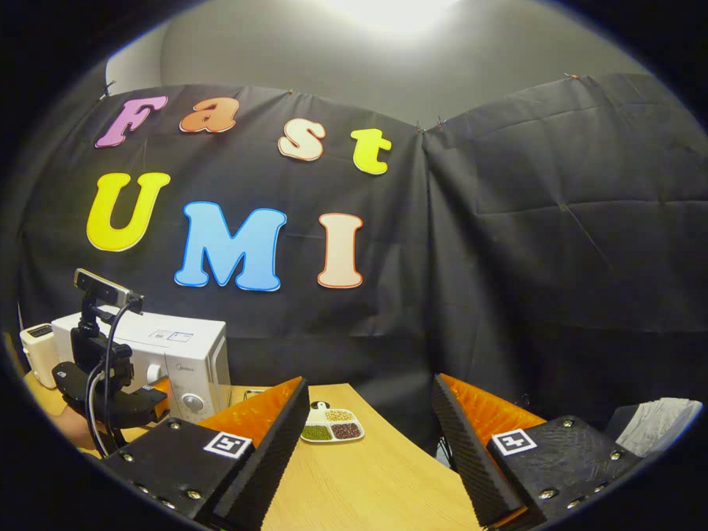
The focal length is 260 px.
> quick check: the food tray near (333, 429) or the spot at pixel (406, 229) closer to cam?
food tray near (333, 429)
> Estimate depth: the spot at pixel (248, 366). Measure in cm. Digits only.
72
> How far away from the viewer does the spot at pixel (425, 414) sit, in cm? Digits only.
83
